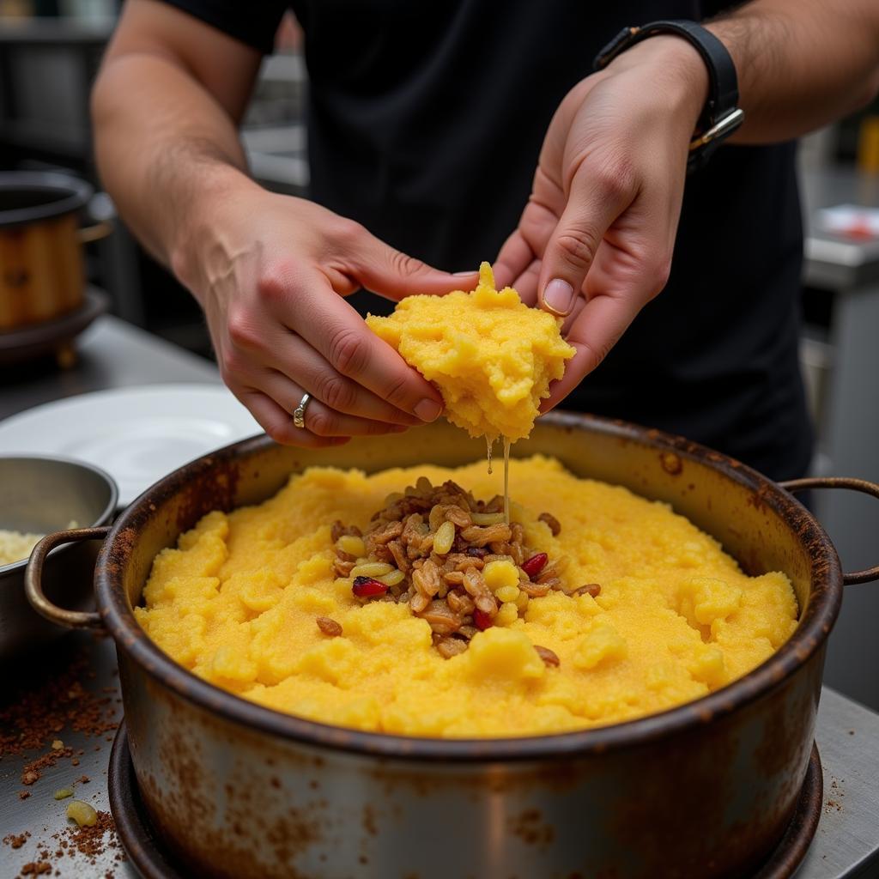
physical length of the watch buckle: 0.030 metres
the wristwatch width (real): 0.063 metres
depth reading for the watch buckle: 0.645 metres
